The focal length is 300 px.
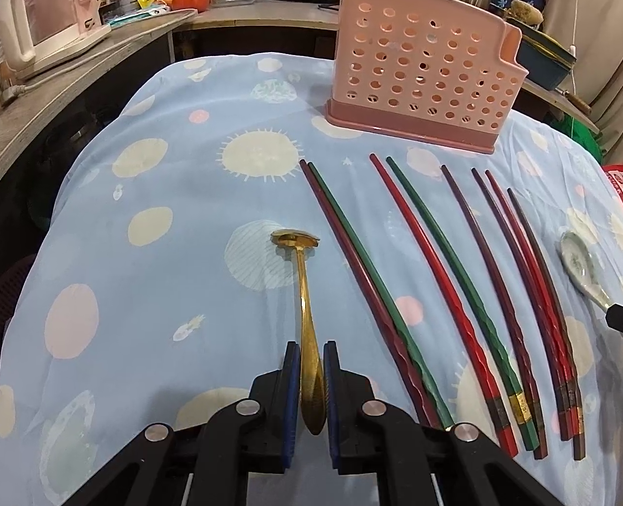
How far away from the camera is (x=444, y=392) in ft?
0.436

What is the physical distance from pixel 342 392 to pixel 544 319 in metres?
0.171

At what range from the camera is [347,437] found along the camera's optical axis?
0.066 m

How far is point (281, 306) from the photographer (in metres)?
0.155

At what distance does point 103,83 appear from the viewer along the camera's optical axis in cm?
35.2

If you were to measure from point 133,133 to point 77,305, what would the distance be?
17.7cm

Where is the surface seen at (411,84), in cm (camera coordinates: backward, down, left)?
(-22.3, -14.9, -8.7)

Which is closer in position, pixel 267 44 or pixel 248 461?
pixel 248 461

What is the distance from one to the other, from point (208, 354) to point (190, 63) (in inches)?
15.91

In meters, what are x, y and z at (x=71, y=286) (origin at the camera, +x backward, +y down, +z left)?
(-0.145, 0.018, 0.152)

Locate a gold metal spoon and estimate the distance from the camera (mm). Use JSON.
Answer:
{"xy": [306, 297], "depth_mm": 152}

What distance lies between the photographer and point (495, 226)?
0.206m

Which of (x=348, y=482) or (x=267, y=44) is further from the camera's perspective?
(x=267, y=44)

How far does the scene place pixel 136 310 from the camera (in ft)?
0.469

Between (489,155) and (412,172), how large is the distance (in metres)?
0.120

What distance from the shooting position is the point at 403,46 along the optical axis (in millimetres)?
197

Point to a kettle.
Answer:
(48, 14)

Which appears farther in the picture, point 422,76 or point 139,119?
point 139,119

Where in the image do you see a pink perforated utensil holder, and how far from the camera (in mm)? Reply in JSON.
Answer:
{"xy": [423, 68], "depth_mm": 210}

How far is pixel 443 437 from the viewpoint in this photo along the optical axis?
64 mm
